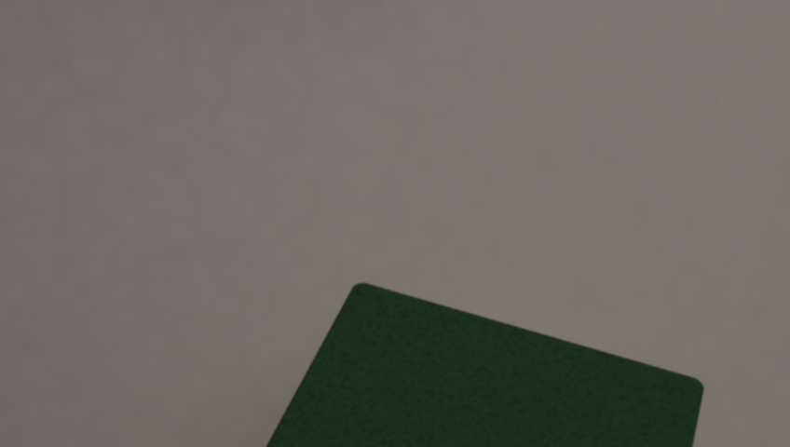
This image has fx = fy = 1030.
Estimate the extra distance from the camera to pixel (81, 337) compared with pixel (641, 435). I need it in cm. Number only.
6.7
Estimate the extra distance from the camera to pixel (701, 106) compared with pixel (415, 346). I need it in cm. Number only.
13.3
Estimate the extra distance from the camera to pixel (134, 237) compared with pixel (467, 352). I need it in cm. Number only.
8.0
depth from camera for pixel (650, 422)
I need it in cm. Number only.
24.6
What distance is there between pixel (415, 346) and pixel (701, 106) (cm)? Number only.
19.0
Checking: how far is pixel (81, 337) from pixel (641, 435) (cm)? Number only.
16.7
